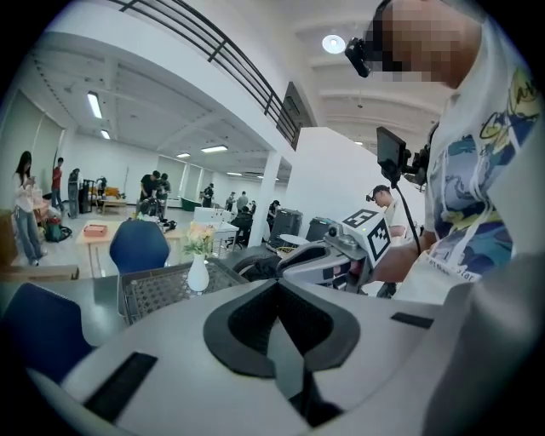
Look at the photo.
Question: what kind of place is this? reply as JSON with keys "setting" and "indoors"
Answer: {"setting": "large open workspace with white walls", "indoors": true}

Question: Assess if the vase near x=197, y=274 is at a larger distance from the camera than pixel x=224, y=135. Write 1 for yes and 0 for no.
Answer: 0

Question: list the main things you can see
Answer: vase with flowers, blue chairs, tables, people, gripper, marker cube, railing

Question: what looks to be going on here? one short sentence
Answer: People wearing head-mounted gear seem to be working with handheld grippers, maybe to record demos.

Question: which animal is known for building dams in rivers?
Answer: the beaver

